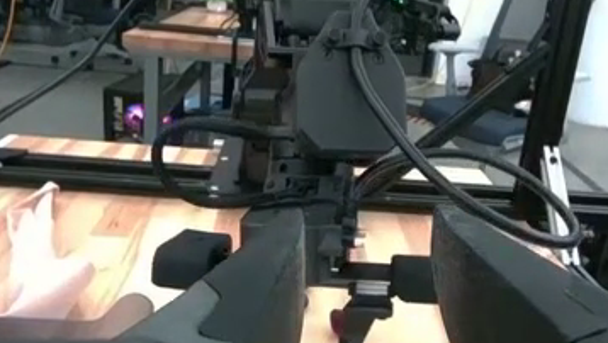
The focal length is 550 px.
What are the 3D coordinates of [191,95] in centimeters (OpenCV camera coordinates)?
(-64.3, -43.4, 313.6)

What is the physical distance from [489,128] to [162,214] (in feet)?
6.303

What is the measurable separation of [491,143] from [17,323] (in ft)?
7.279

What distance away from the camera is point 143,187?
0.712 meters

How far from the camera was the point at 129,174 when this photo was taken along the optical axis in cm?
74.5

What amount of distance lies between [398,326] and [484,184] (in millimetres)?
369

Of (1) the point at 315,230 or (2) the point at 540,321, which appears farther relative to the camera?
(1) the point at 315,230

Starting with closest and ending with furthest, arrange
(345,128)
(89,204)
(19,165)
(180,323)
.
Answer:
(180,323) < (345,128) < (89,204) < (19,165)

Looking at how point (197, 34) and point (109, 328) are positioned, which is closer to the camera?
point (109, 328)

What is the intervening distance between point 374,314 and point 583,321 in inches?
10.96

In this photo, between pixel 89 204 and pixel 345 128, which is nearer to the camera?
pixel 345 128

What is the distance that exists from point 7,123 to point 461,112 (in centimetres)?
319.9

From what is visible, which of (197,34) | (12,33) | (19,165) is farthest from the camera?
(12,33)

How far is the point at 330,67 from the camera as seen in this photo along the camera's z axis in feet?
0.929

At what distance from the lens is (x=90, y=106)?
360.9cm

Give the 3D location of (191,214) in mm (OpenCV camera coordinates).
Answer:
(-137, 52, 676)

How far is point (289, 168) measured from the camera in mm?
346

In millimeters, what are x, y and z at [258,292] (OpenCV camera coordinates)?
(-6, 15, 71)

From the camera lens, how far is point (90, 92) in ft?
12.783

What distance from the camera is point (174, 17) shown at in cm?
233.5

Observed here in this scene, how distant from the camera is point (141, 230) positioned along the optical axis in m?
0.630

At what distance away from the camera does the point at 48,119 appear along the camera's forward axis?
3.300 meters

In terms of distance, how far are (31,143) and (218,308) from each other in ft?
2.778
